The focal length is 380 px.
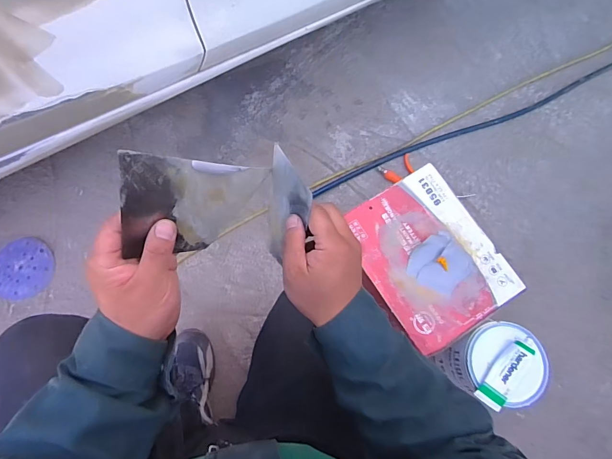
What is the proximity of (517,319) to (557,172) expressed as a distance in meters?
0.392

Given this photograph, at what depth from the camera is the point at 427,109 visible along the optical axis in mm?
1043

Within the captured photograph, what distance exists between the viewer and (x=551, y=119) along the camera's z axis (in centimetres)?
104.7

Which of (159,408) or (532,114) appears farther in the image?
(532,114)

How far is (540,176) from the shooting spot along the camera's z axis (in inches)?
38.35

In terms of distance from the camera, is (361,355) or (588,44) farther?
(588,44)

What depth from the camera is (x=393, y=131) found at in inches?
40.32

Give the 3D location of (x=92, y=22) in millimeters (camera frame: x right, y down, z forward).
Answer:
(-302, -295, 532)

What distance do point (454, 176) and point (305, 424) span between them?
74.1cm

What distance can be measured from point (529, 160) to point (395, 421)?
0.880 m

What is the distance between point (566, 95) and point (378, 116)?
0.536 meters

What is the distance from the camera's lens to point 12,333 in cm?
44.6

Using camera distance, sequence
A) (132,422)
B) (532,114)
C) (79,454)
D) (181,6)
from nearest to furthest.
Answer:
(79,454)
(132,422)
(181,6)
(532,114)

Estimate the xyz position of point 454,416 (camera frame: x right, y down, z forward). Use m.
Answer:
(0.151, 0.190, 0.382)

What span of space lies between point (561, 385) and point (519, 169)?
1.739ft

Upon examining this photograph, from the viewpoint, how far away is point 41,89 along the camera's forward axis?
0.574 m

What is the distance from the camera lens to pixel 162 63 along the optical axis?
644 mm

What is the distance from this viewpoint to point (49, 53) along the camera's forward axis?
1.737 feet

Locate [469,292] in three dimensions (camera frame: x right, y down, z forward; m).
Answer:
(0.316, 0.122, 0.734)

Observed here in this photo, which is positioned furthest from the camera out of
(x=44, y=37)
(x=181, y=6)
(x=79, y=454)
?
(x=181, y=6)

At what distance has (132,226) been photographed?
314 millimetres

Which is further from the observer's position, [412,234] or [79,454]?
[412,234]

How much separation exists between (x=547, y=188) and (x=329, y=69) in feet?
2.139
